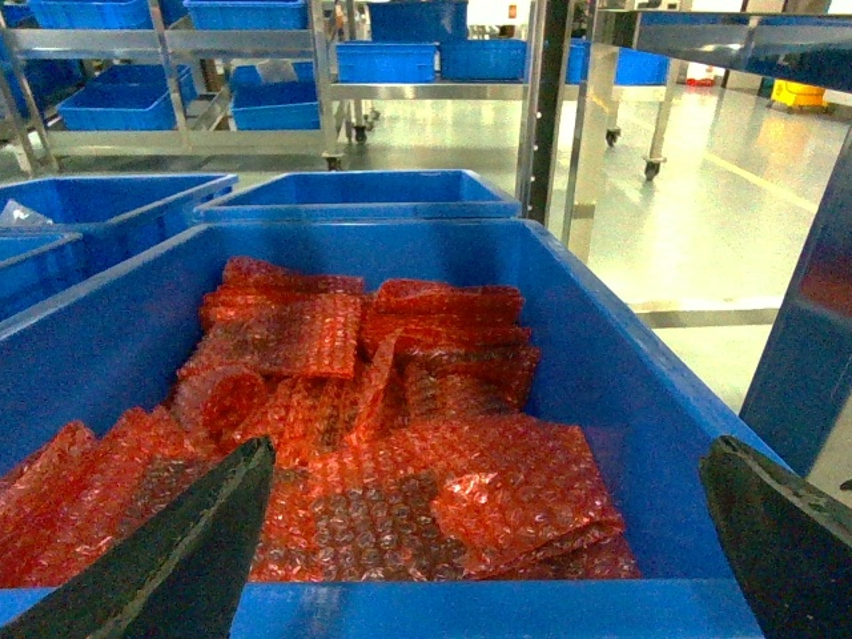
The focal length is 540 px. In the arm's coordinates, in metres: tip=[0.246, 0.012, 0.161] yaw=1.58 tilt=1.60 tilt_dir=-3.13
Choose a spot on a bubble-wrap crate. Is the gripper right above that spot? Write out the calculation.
Bubble-wrap crate: at (625, 358)
Spot straight below the gripper: (472, 610)
Offset right in the image ~ 0.084 m
Offset up in the image ~ 0.153 m
Image right, in the arm's axes = (cos(yaw), sin(yaw)) = (cos(1.58), sin(1.58)) = (-0.009, 1.000)
Image up, in the arm's axes = (-sin(yaw), cos(yaw)) = (-1.000, -0.009)
Move = offset right * image right + offset up * image up = 0.084 * (-0.009, 1.000) + 0.153 * (-1.000, -0.009) = (-0.154, 0.083) m
Target = tip + move = (0.246, 0.012) + (-0.154, 0.083) = (0.092, 0.095) m
Length of the move = sqrt((-0.154)**2 + 0.083**2) = 0.175 m
Lined up (within 0.02 m)? 0.175 >= 0.02, so no
